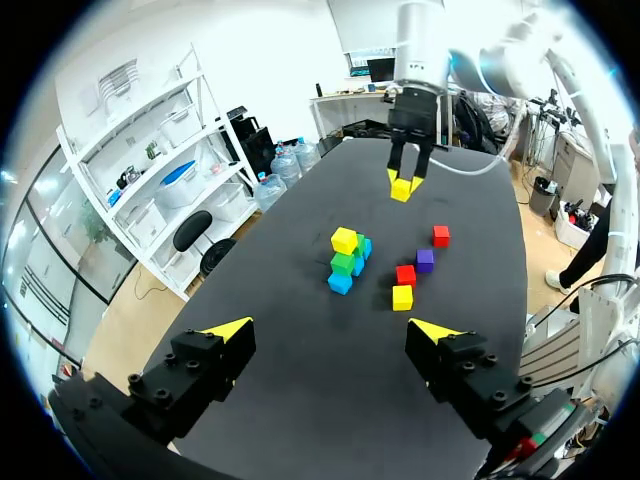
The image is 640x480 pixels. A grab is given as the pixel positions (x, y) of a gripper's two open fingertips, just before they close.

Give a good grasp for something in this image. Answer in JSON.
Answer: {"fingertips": [[386, 301], [417, 300]]}

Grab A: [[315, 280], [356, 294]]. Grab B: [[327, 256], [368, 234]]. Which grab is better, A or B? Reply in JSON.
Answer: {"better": "B", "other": "slips"}

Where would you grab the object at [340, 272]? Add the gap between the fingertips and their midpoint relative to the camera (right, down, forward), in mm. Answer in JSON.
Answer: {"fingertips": [[329, 265], [364, 233]], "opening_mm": 88, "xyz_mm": [31, 7, 357]}

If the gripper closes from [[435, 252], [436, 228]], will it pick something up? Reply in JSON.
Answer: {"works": true}

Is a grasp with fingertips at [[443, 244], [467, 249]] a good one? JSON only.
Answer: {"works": false, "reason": "finger_hits_object"}

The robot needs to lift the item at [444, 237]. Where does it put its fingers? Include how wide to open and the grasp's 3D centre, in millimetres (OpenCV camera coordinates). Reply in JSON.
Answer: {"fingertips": [[427, 239], [451, 240]], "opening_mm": 52, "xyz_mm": [221, -9, 382]}

